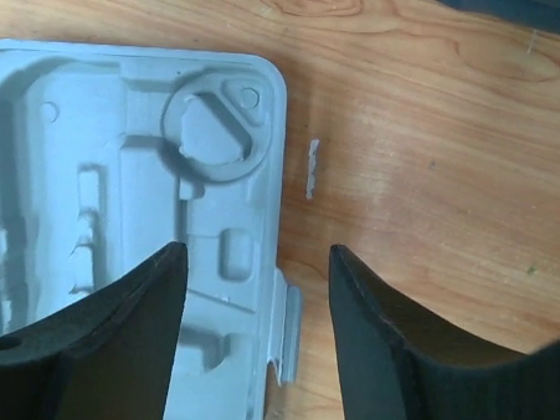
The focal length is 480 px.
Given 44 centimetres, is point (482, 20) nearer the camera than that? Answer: yes
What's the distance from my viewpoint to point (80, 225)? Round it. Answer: around 21 centimetres
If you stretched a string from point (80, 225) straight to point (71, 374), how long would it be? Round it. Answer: around 15 centimetres
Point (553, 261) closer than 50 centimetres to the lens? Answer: yes
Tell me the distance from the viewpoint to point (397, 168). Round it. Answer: around 21 centimetres
